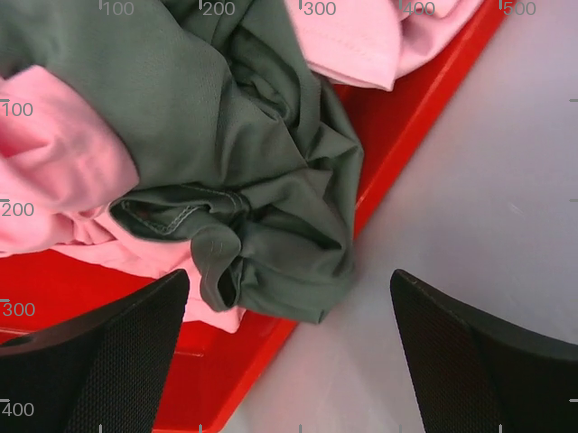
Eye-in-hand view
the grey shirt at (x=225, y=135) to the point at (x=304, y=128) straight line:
43 millimeters
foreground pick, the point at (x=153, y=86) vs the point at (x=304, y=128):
the point at (x=153, y=86)
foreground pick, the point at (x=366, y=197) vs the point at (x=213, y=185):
the point at (x=213, y=185)
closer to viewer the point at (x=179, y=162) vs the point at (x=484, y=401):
the point at (x=484, y=401)
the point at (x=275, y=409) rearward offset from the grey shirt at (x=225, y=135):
136 millimeters
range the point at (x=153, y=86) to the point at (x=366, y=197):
122 millimeters
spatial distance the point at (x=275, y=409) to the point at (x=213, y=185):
217 millimeters
